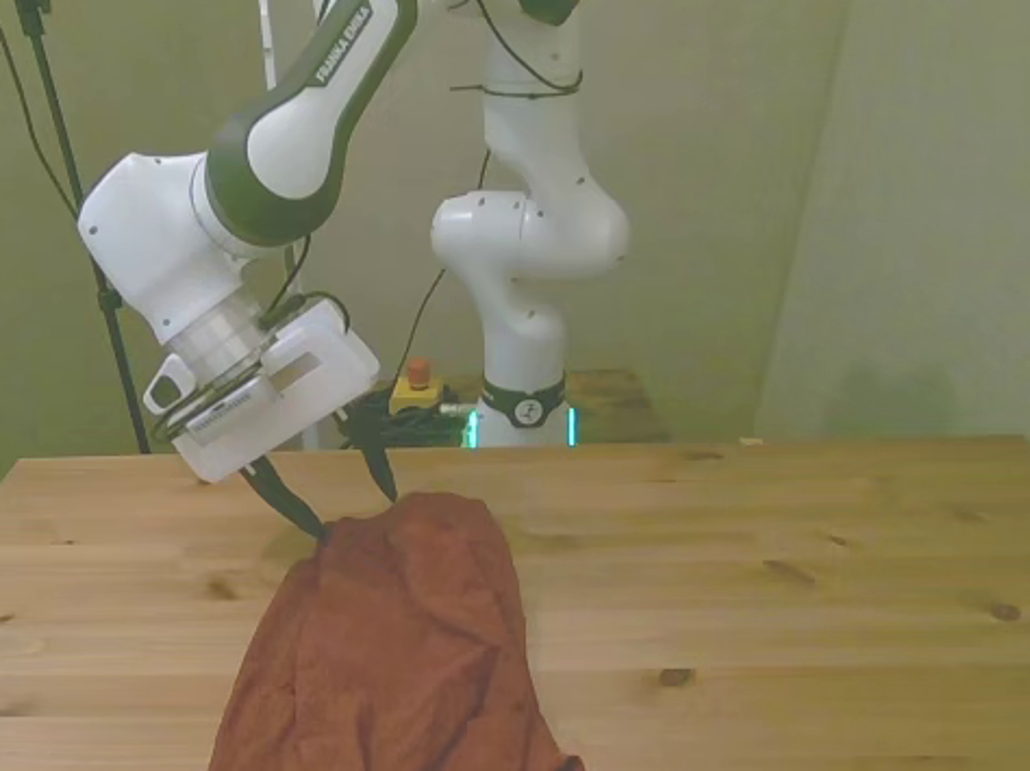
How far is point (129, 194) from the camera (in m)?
0.651
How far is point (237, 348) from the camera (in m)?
0.692
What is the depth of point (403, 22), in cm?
67.4
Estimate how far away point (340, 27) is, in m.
0.645
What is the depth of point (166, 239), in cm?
66.2
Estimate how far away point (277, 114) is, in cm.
61.3
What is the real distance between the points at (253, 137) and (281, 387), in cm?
19.7
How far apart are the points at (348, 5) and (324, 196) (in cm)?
15.4
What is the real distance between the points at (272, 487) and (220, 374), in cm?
12.8
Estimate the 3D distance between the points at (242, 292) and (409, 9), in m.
0.259
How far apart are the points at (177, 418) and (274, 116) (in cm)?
26.4
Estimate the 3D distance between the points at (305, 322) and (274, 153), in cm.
13.1
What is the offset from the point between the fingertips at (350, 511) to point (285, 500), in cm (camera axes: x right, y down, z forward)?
-6.0, -1.0, -0.3
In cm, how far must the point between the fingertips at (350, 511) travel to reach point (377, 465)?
6.1
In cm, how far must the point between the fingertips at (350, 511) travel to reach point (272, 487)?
7.5
